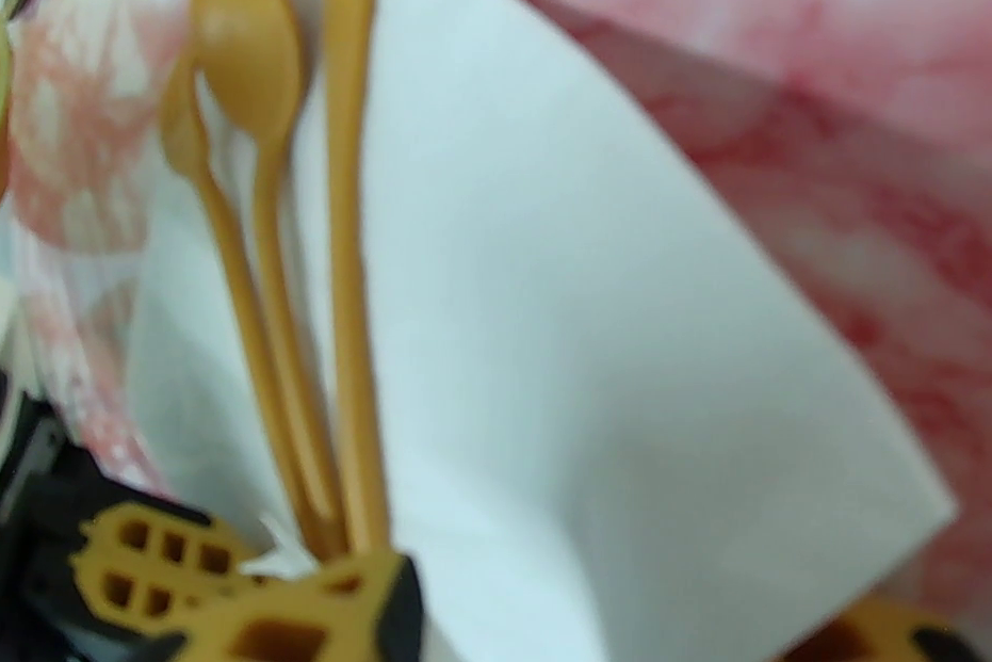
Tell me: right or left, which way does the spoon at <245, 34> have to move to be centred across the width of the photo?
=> Right.
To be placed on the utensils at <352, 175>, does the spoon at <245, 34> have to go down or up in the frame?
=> Down.
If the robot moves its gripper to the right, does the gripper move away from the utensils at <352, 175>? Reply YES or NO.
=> YES.
